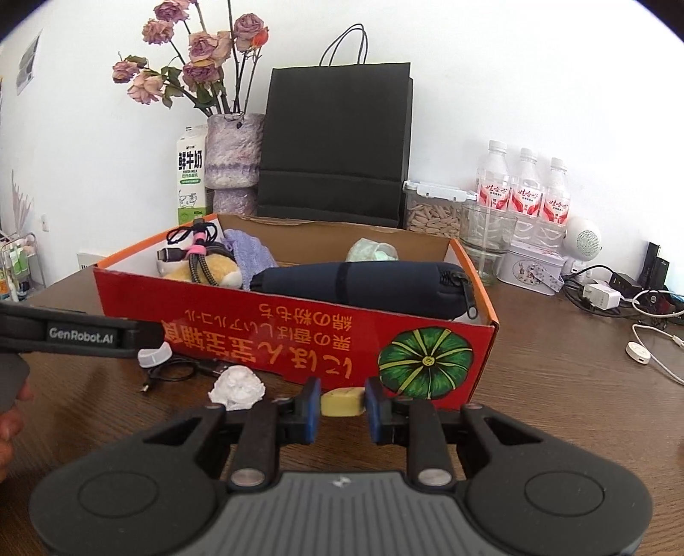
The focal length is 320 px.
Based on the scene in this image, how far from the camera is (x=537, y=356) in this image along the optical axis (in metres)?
0.278

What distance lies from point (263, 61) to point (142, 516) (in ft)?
2.495

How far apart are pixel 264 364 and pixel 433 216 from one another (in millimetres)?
376

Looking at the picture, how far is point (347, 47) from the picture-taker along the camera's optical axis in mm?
466

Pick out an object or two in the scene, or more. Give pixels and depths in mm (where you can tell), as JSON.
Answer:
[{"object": "red cardboard box", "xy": [299, 325], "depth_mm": 197}, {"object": "crumpled tissue", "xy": [237, 387], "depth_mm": 182}, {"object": "black cable", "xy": [171, 372]}, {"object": "white cap", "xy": [154, 355]}, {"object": "small yellow block", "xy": [342, 402], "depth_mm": 126}]

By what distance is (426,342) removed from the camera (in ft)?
0.607

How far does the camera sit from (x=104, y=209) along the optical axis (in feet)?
2.701

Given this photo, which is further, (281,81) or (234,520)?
(281,81)

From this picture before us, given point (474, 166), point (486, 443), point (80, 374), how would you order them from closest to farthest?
point (486, 443), point (80, 374), point (474, 166)

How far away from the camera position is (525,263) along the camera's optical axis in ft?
1.431

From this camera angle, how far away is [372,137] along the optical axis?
1.467 feet

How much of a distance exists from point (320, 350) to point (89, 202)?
1183 millimetres

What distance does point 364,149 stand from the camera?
461 millimetres

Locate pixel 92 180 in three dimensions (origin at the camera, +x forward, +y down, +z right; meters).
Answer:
(0.792, -0.454, -0.885)

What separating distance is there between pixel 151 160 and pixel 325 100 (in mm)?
571

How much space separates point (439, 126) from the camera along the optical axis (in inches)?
19.80

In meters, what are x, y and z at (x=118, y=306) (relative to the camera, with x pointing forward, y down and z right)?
(0.232, -0.002, -0.200)

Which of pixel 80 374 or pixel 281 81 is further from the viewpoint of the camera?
pixel 281 81
